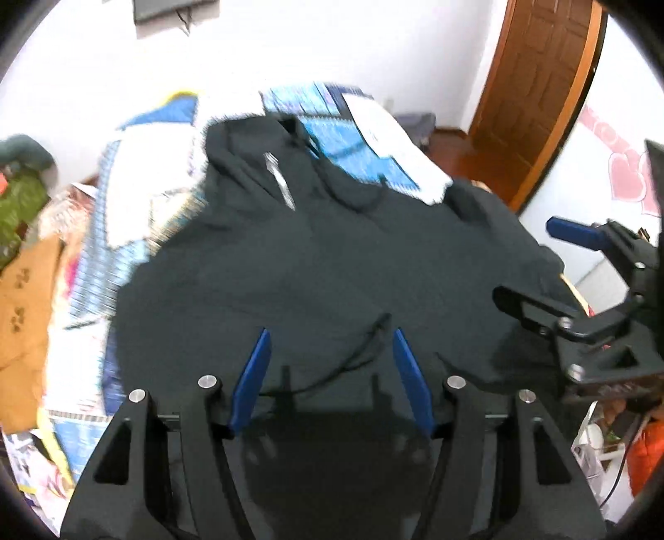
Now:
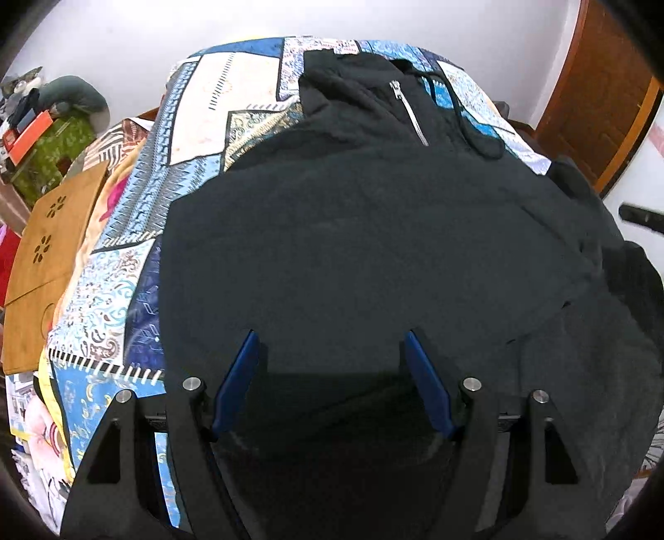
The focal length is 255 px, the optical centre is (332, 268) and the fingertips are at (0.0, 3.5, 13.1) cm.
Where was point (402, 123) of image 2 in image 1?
[275, 196]
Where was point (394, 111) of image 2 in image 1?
[267, 185]
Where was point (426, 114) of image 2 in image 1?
[298, 180]
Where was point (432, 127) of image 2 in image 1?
[301, 193]
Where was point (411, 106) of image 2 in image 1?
[284, 175]
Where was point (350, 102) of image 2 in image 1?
[235, 181]
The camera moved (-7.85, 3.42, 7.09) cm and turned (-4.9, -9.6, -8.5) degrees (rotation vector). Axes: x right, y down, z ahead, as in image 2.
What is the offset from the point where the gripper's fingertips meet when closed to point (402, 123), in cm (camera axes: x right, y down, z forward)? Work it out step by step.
Match in image 1: (275, 196)
Lens distortion: too large to triangulate
Depth by eye ≈ 23.3 cm
Right of the camera ≈ 7.5 cm
Down from the camera ≈ -15.4 cm
From the fingertips = (right, down, depth) - fingertips = (7.5, -15.4, 23.3) - (0.0, 3.5, 13.1) = (7.5, -18.9, 10.2) cm
Between the fingers? no
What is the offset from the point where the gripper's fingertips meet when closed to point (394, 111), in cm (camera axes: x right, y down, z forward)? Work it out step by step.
Match in image 1: (267, 185)
Lens distortion: too large to triangulate
Depth by eye ≈ 23.6 cm
Right of the camera ≈ 6.8 cm
Down from the camera ≈ -17.2 cm
From the fingertips = (right, down, depth) - fingertips = (6.8, -17.2, 23.6) - (0.0, 3.5, 13.1) = (6.8, -20.7, 10.5) cm
Between the fingers? no
